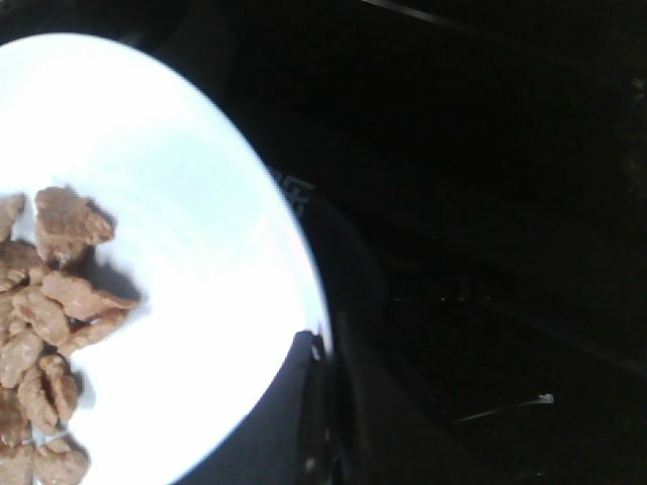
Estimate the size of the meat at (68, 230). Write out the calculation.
True span ≈ 2.5 cm
Endpoints: (40, 190), (84, 253)
Span in pixels = √((84 − 40)² + (253 − 190)²) = 77 px
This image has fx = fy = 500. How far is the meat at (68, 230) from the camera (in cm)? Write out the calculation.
Distance = focal length × true span ÷ span in pixels = 500 × 2.5 ÷ 77 = 16.2 cm
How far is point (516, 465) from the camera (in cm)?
18.2
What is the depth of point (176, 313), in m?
0.147
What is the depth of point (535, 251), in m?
0.188
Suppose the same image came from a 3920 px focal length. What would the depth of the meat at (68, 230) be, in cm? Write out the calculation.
Distance = focal length × true span ÷ span in pixels = 3920 × 2.5 ÷ 77 = 127.3 cm
